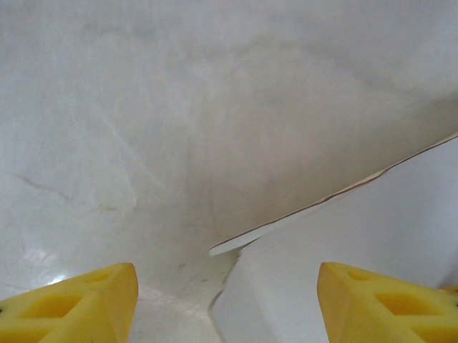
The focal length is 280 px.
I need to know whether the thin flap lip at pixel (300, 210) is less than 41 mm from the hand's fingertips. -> no
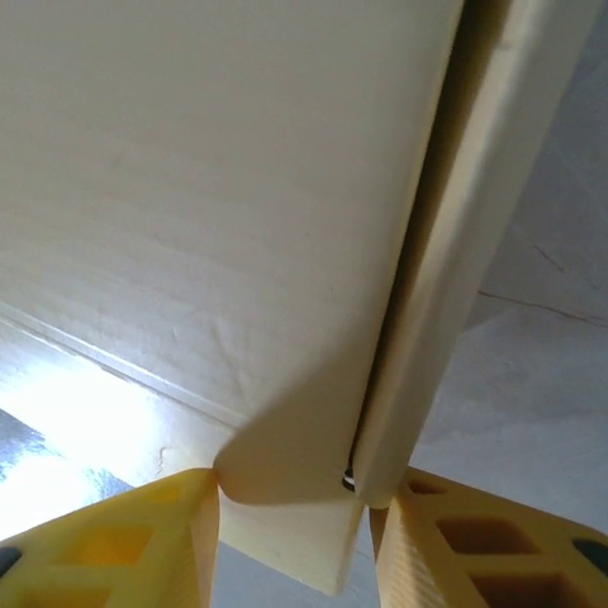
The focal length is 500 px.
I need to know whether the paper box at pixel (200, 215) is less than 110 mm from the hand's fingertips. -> yes
